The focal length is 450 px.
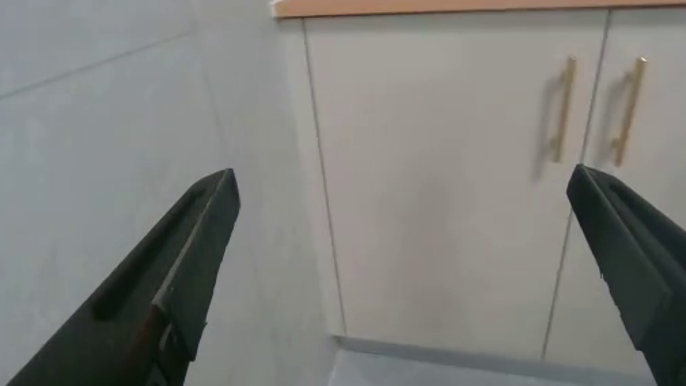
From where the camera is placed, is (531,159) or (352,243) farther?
(352,243)

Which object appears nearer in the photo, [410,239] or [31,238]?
[31,238]

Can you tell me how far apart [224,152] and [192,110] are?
77 millimetres

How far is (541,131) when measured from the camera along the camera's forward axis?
62.4 centimetres

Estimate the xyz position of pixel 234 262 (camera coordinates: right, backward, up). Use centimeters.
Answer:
(-13.9, -58.5, -9.1)

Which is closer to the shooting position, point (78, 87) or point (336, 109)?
point (78, 87)

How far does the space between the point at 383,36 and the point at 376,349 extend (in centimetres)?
70.5

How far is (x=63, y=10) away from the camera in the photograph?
1.131 ft

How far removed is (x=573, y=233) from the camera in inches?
27.19

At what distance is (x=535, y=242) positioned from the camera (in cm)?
71.9

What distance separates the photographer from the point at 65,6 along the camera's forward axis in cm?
34.7

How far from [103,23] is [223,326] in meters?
0.363

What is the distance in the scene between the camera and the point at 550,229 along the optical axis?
2.297ft

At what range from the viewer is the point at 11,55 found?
1.027 ft

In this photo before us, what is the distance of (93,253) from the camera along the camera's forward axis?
0.380m

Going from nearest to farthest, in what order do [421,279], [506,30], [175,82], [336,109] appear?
[175,82], [506,30], [336,109], [421,279]

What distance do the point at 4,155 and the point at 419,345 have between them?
30.89 inches

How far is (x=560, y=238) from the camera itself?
0.704 meters

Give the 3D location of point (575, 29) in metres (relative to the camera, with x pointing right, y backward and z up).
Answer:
(0.295, -0.547, 0.208)

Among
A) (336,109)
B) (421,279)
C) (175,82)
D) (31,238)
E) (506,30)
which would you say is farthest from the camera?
(421,279)

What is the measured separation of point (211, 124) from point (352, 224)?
34.9 centimetres

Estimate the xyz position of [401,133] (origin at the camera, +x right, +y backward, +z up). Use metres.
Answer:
(0.091, -0.686, 0.091)

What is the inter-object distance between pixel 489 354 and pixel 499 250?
261 millimetres
